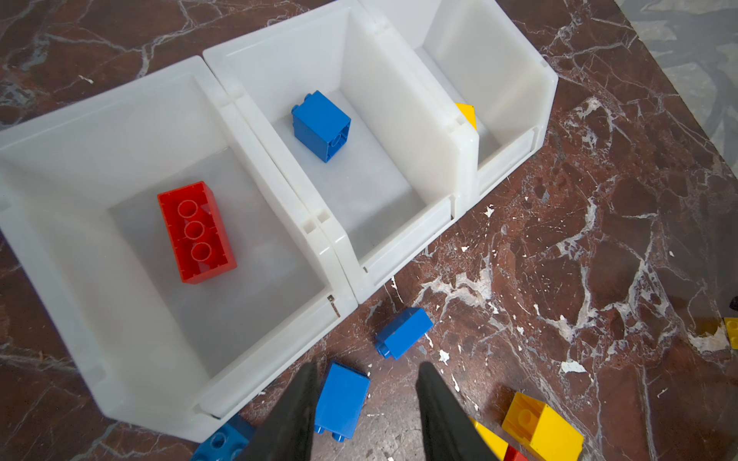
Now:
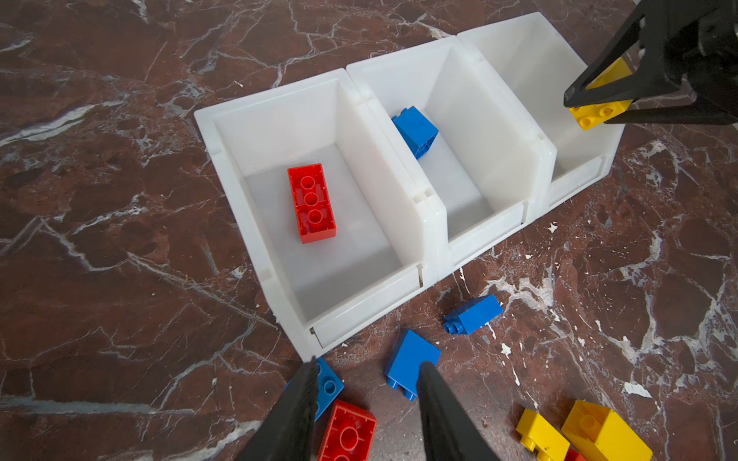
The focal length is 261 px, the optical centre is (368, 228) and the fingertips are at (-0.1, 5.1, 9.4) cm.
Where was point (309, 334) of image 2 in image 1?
[192, 414]
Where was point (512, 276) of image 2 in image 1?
[448, 274]
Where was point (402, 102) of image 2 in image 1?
[304, 86]
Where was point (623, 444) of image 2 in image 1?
[556, 436]
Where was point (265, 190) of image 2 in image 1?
[140, 221]
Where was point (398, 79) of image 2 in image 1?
[288, 59]
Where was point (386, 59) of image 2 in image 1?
[262, 36]
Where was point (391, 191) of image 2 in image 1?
[283, 213]
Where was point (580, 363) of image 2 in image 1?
[519, 353]
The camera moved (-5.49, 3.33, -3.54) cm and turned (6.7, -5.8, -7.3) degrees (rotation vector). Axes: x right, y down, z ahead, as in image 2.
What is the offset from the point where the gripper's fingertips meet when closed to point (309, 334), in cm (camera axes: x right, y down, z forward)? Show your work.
Same point in image 1: (192, 414)
Lens distortion: small
Without the rotation = (192, 414) rotated by (-6.7, 5.8, 7.3) degrees = (191, 425)
Parallax in x = 191 - 309 = -118 px
Pixels from centre = 191 - 368 = -177 px
Depth = (focal length * move right - pixels from centre * move ahead) / parallax = (261 * (-5.49) - (-177) * (-3.54)) / (-118) = (-1432.89 - 626.58) / (-118) = -2059.47 / (-118) = 17.5 cm
Right of the camera ≈ -4.0 cm
Down from the camera ≈ 6.6 cm
From the fingertips = (right, down, depth) - fingertips = (-4.0, 6.6, 17.5) - (-0.1, 5.1, 9.4) = (-3.9, 1.5, 8.1) cm
If I closed now, would that point be between the fingertips? no
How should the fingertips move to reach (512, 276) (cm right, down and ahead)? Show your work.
Same point in image 1: (448, 274)
Lens distortion: small
Without the rotation = (448, 274) rotated by (-6.7, 5.8, 7.3) degrees = (472, 321)
Parallax in y = 321 - 276 = 45 px
Pixels from centre = 321 - 228 = 93 px
Depth = (focal length * move down - pixels from centre * move ahead) / parallax = (261 * 3.33 - 93 * (-3.54)) / 45 = (869.13 - (-329.22)) / 45 = 1198.35 / 45 = 26.6 cm
Right of the camera ≈ 14.7 cm
Down from the camera ≈ 4.6 cm
From the fingertips = (right, down, depth) - fingertips = (14.7, 4.6, 26.6) - (-0.1, 5.1, 9.4) = (14.8, -0.5, 17.2) cm
If I closed now, would that point be between the fingertips? no
